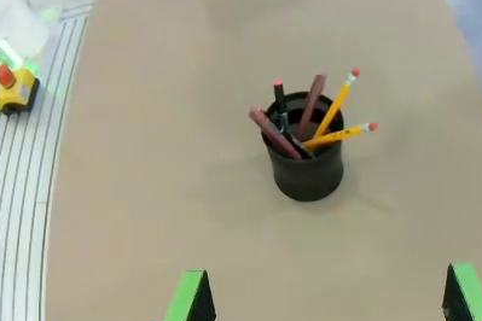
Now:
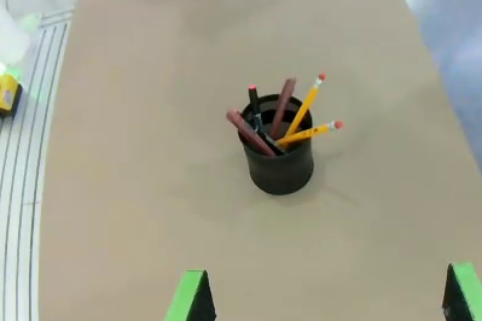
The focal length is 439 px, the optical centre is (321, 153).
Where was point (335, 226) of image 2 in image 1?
[365, 237]
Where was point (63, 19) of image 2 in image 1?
[84, 12]
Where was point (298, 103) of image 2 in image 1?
[329, 101]
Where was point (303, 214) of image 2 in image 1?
[331, 223]
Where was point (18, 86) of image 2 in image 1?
[35, 80]
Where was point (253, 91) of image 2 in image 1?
[279, 87]
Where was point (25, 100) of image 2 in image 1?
[43, 95]
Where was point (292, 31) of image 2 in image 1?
[323, 26]
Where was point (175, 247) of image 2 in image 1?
[192, 255]
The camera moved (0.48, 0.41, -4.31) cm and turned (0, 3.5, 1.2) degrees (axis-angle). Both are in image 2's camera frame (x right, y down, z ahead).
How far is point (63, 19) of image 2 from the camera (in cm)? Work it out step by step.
In image 1: (84, 12)
Lens distortion: too large to triangulate
Depth by eye ~ 90.7 cm
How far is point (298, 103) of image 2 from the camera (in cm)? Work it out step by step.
In image 1: (329, 101)
Lens distortion: small
Corrected for the turn = (329, 101) rotated by (0, -3.5, -1.2) degrees = (301, 101)
Shift in x = 301 - 298 = 3 px, too small to triangulate
Depth by eye ~ 49.6 cm
